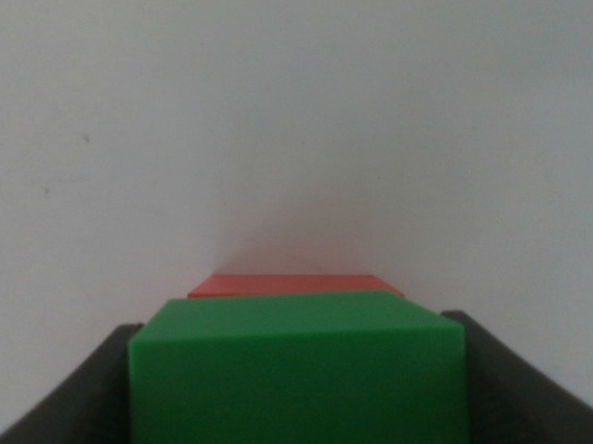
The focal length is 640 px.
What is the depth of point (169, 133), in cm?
19.2
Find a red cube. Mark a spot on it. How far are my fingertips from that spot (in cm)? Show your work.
Where the fingertips would meet: pixel (305, 366), depth ~ 11.9 cm
Red cube: pixel (293, 284), depth ~ 18.5 cm
Ahead = object depth - fingertip depth = 18.5 - 11.9 = 6.6 cm
Right of the fingertips ~ -0.1 cm
Down from the fingertips ~ -0.8 cm
Distance = sqrt(ahead**2 + right**2 + down**2) = sqrt(6.6**2 + (-0.1)**2 + (-0.8)**2) = 6.6 cm
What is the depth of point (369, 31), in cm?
19.3
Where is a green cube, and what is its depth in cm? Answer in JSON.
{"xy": [300, 381], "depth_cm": 10.3}
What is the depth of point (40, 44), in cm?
19.3
